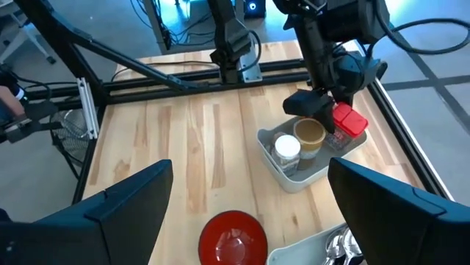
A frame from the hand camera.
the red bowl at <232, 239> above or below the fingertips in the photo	below
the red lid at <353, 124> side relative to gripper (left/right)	right
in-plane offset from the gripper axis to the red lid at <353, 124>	0.21 meters right; 0.08 meters down
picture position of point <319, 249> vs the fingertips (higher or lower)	lower
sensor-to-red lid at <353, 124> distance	0.43 meters
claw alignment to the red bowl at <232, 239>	0.01 meters left; 0.27 meters down
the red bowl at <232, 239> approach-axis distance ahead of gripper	0.23 meters
